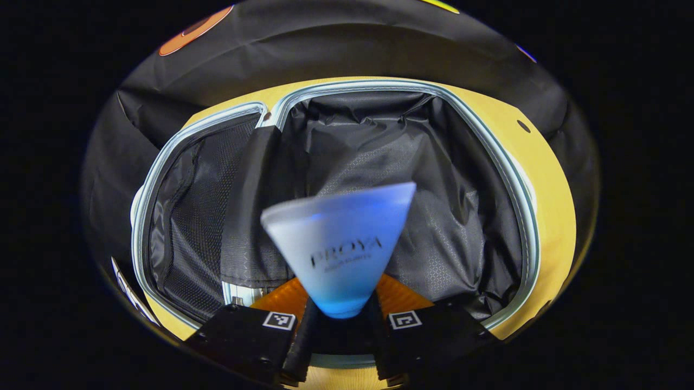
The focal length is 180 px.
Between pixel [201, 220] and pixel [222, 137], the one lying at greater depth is pixel [222, 137].
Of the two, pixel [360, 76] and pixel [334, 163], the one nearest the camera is pixel [334, 163].
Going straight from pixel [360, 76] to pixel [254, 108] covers 275 mm.
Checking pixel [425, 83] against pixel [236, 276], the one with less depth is pixel [236, 276].
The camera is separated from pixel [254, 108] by 177 mm.
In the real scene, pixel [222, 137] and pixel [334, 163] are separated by 177 mm, point to point.
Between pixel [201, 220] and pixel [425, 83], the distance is 344 mm.
